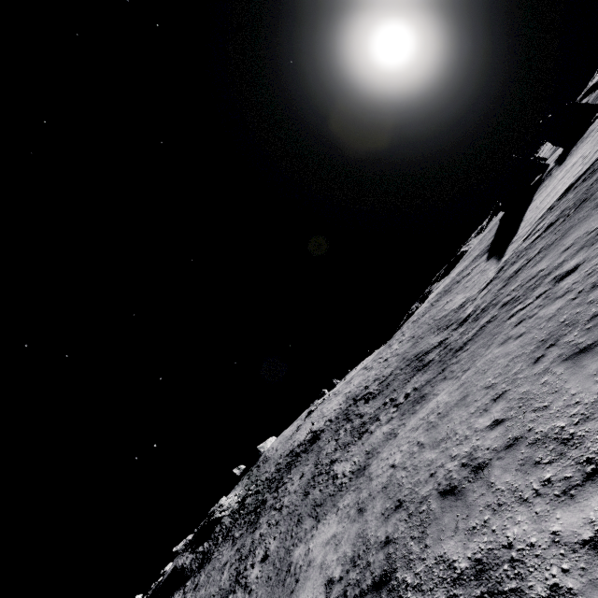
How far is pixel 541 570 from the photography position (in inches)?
145

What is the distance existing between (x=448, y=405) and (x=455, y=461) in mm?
3482

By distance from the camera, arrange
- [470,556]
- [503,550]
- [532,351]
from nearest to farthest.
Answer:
[503,550] → [470,556] → [532,351]

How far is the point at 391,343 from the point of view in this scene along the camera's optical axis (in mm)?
42125

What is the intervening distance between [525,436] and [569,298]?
4.74 metres

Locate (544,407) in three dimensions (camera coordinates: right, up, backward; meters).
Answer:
(4.90, -2.17, -5.97)

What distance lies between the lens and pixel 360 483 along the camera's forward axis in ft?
47.2

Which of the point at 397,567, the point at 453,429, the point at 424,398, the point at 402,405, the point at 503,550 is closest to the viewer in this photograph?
the point at 503,550

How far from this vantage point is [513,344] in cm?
948

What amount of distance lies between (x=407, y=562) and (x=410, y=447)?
517 cm

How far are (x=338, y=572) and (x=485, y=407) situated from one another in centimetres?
663

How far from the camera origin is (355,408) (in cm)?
2856

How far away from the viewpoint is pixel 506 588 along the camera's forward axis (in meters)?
3.90

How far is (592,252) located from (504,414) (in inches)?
242

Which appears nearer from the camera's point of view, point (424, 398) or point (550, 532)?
point (550, 532)

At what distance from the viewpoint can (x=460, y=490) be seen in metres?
6.45

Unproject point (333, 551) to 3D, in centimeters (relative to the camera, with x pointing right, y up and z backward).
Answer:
(123, -912, -1079)

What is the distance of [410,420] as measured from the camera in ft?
46.5

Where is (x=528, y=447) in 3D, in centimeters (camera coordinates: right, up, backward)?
(426, -275, -555)

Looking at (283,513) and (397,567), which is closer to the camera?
(397,567)

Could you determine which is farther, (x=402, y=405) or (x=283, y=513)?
(x=283, y=513)

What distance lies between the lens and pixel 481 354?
11.5 m

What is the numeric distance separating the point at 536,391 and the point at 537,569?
387 centimetres
